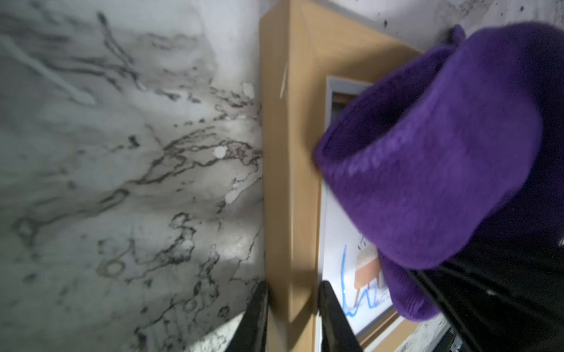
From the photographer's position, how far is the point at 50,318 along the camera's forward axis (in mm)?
56

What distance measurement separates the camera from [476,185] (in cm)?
6.7

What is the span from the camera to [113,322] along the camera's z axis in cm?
6.5

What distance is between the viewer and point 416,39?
116 mm

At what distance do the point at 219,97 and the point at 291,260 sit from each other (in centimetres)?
5.9

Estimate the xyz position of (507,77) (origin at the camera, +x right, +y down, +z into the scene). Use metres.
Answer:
(0.076, -0.032, 0.068)

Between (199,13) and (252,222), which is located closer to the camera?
(199,13)

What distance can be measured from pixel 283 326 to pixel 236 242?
36 millimetres

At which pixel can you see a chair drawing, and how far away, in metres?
(366, 267), 0.126 metres

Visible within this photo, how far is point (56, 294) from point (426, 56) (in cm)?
13.3

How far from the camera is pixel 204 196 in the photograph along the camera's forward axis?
0.072m

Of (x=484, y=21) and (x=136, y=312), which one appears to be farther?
(x=484, y=21)

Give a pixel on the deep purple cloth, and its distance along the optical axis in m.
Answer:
(428, 153), 0.062 m

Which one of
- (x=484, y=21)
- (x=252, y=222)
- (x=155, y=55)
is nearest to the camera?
(x=155, y=55)

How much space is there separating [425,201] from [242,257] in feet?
0.234

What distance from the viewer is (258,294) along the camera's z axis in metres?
0.082

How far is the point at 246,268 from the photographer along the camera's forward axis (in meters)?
0.087

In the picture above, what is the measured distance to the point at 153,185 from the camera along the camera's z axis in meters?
0.063

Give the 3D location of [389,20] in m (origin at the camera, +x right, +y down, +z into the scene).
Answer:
(0.054, -0.075, 0.101)
